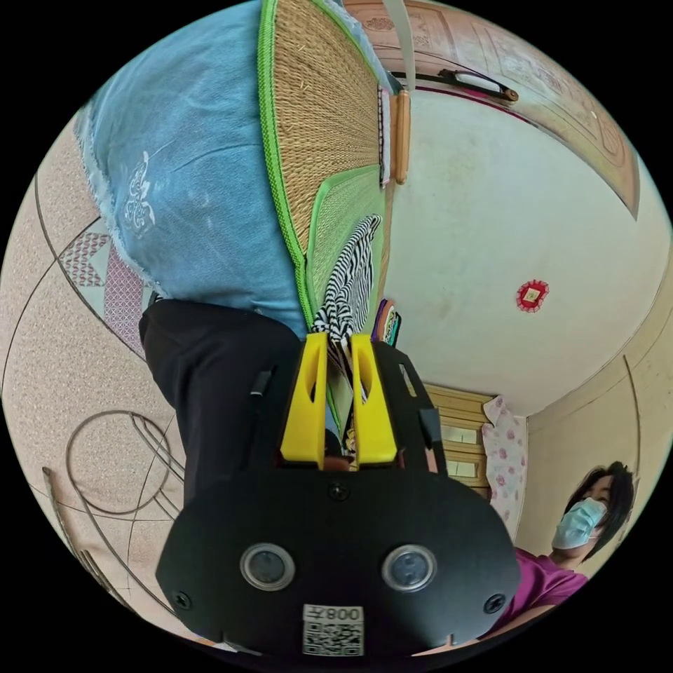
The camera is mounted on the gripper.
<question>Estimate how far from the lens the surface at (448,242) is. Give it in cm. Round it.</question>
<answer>about 136 centimeters</answer>
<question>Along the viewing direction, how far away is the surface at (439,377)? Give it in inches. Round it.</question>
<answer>about 114 inches</answer>
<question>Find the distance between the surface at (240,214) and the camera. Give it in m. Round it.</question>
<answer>about 0.17 meters</answer>
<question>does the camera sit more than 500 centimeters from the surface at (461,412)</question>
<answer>no</answer>
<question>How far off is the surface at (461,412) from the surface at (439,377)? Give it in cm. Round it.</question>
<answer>about 70 centimeters</answer>
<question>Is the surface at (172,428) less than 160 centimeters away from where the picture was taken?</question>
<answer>yes</answer>
